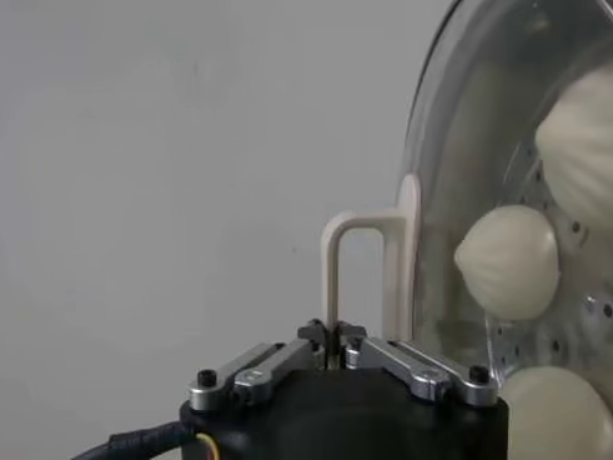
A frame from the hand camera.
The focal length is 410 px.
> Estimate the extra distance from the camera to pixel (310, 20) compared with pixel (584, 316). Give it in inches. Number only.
10.6
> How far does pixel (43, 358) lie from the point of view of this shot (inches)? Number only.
22.8
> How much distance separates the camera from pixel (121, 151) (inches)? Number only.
20.8
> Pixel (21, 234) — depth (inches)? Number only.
21.5
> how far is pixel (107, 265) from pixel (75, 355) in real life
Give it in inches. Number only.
5.7
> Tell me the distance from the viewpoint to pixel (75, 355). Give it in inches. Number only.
22.8
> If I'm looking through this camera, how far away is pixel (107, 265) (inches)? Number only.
21.8
